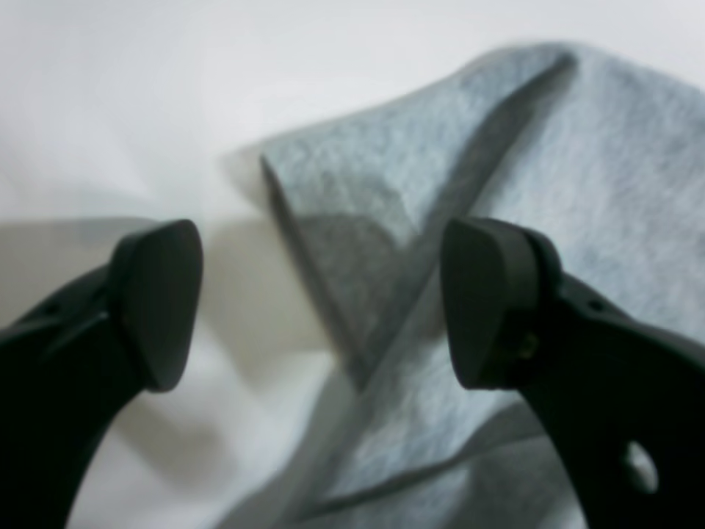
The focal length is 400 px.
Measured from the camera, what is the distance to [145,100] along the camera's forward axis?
14.1 cm

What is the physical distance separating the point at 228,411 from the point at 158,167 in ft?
0.292

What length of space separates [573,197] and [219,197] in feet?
0.443

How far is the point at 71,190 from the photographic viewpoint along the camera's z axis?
0.132 metres

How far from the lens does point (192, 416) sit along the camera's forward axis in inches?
5.16

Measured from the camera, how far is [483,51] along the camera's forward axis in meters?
0.167

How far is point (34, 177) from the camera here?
0.131 meters

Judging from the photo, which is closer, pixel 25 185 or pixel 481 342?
pixel 481 342

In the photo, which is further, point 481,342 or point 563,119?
point 563,119

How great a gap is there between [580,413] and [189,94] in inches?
6.00

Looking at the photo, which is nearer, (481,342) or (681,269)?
(481,342)

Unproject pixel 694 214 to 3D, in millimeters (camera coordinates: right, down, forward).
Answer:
(136, -20, 165)

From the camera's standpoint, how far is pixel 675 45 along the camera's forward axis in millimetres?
182

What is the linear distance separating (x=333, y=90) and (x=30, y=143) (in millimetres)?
109

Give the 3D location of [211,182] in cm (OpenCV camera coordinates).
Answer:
(-5.1, -3.0, 14.2)

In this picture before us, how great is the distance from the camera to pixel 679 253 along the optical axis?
16.4 cm

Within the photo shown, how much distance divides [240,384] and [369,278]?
0.058 m

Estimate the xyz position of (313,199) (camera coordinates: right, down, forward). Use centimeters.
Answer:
(-1.4, -2.3, 14.3)

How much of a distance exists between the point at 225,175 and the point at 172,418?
86 millimetres

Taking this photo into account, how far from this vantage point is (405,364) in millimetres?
135

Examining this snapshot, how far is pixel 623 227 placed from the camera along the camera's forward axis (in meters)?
0.161
